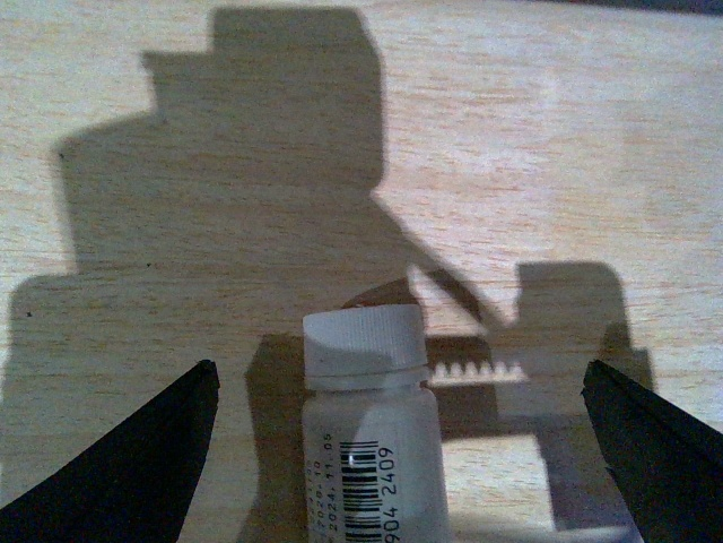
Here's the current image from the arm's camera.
measured fingertip distance to the small white medicine bottle ... 2.0 centimetres.
